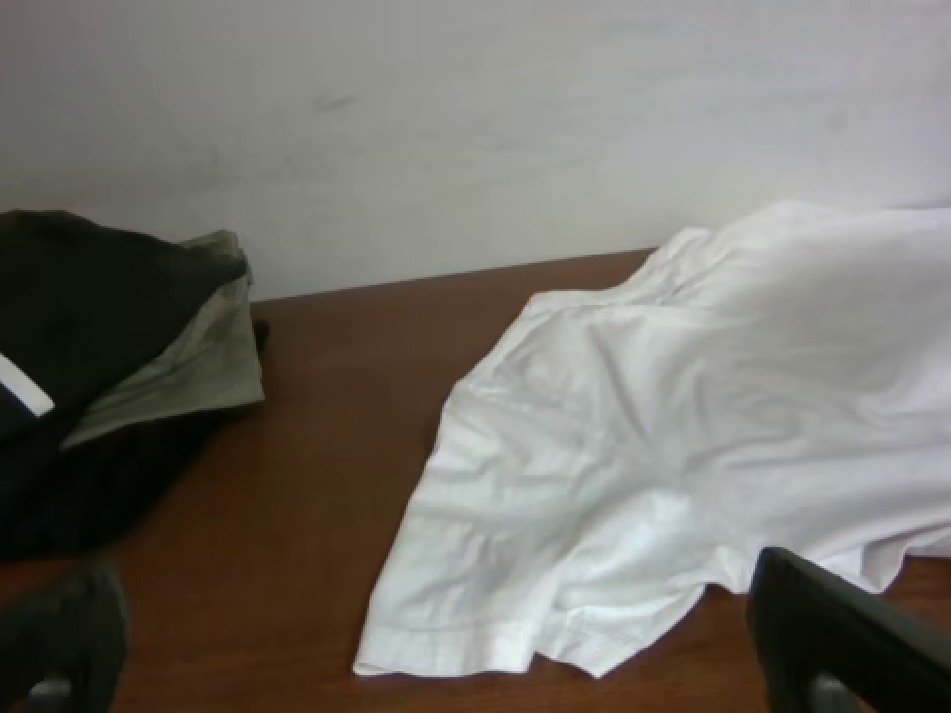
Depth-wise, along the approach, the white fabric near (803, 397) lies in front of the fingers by 0.275 meters.
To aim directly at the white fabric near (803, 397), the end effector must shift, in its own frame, down.
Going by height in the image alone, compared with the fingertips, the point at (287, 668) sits lower.
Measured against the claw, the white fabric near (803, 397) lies right.
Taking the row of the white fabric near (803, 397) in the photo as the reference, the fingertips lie below it.
